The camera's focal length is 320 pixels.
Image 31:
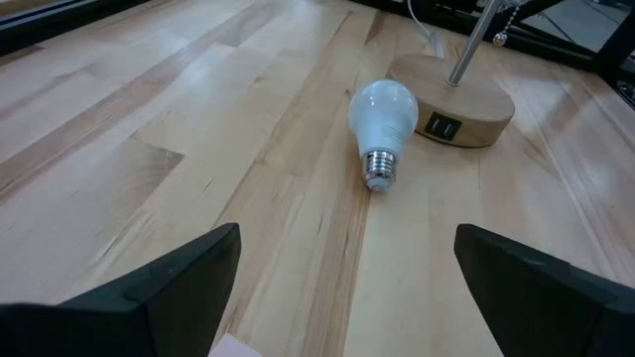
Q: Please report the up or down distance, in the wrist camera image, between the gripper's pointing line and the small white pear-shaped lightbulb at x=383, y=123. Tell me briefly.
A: Jog 0.5 inches up.
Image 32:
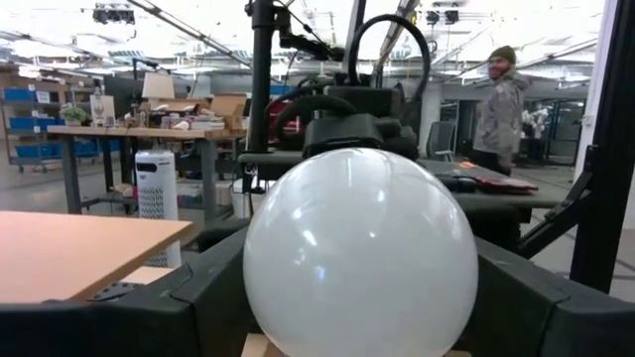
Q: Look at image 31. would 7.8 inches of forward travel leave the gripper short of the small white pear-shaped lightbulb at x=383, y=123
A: no
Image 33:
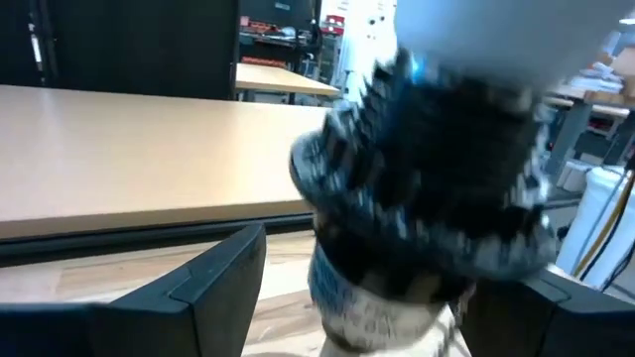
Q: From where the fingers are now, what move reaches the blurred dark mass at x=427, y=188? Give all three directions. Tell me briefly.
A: 0.4 inches to the right, 1.3 inches up and 1.5 inches back in the hand's frame.
